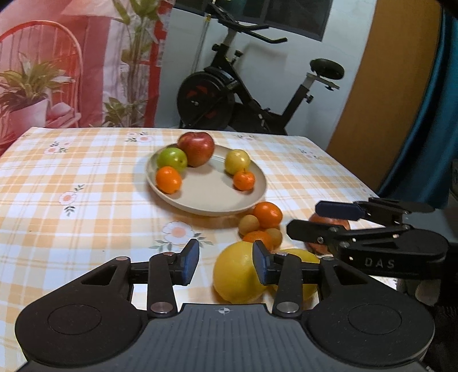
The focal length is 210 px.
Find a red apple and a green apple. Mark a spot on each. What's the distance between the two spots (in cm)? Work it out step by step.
Red apple: pixel (197, 145), depth ≈ 34.1 cm
Green apple: pixel (171, 156), depth ≈ 31.6 cm
Gap across the image ≈ 4.4 cm
Depth gap = 34.1 - 31.6 = 2.5 cm
Straight-line distance = sqrt(gap across the image^2 + depth gap^2) = sqrt(4.4^2 + 2.5^2) = 5.1 cm
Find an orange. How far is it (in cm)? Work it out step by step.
Pixel: (167, 177)
Edge pixels: (163, 166), (173, 192)
Apparent span = sqrt((173 - 163)^2 + (192 - 166)^2) = 28 px
Actual span ≈ 4.0 cm
Distance = focal length * actual span / apparent span = 210 * 4.0 / 28 = 30.0 cm
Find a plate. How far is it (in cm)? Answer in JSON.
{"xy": [207, 193], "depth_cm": 32.8}
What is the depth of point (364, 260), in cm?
10.8
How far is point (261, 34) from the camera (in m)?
1.209
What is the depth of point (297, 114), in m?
1.379
